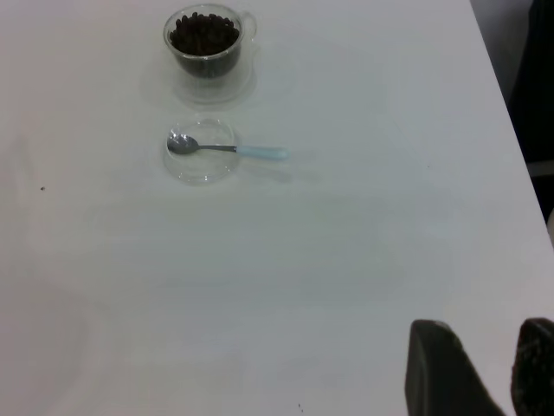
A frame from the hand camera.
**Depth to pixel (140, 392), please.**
17.8 inches

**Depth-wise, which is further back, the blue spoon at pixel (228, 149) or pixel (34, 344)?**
The blue spoon at pixel (228, 149)

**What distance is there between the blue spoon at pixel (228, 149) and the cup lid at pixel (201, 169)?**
1.5 inches

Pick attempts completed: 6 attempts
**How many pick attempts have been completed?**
6 attempts

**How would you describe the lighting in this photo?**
Fairly even, slightly dim

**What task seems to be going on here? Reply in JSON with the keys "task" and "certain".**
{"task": "possibly handling a small utensil or a clear cup of dark beans", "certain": false}

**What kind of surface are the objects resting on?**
They are resting on a plain, whitish tabletop.

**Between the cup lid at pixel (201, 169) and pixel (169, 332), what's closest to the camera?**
Pixel (169, 332)

